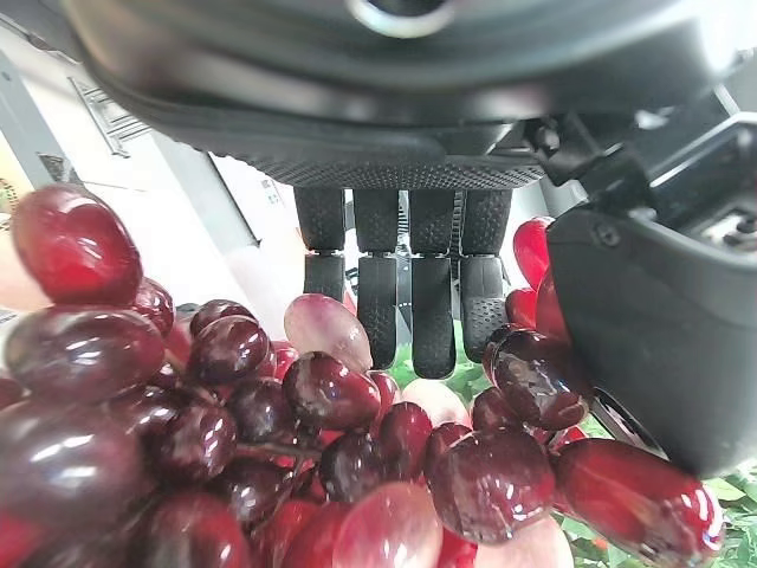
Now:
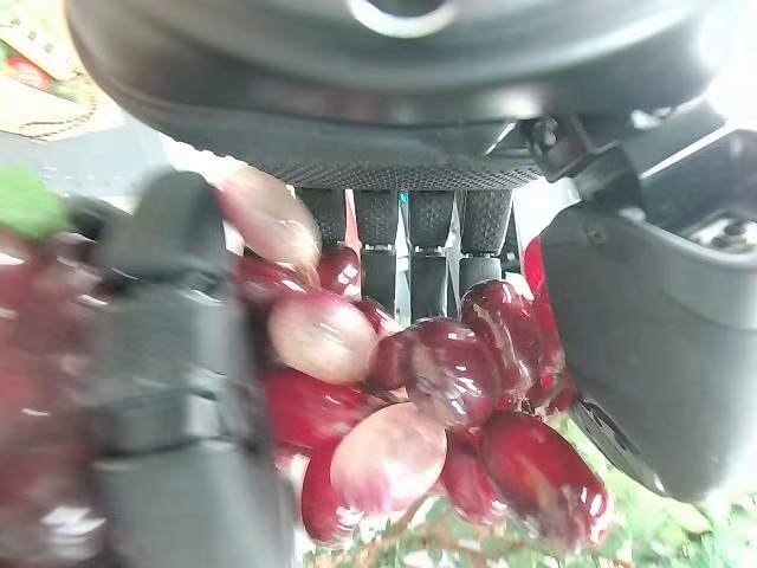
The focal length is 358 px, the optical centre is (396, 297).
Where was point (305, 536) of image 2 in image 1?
out of view
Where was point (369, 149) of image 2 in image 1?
on the gripper
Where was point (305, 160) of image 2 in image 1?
on the gripper
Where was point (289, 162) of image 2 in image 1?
on the gripper
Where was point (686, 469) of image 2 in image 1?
on the gripper
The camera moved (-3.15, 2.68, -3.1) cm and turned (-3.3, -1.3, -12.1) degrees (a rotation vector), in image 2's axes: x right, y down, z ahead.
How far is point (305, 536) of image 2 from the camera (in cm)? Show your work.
Match in image 1: out of view, so can't triangulate
Depth by eye: about 7.9 cm
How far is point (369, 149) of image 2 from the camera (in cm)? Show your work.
Match in image 1: it moves with the camera, so can't triangulate
Depth by eye: about 6.1 cm
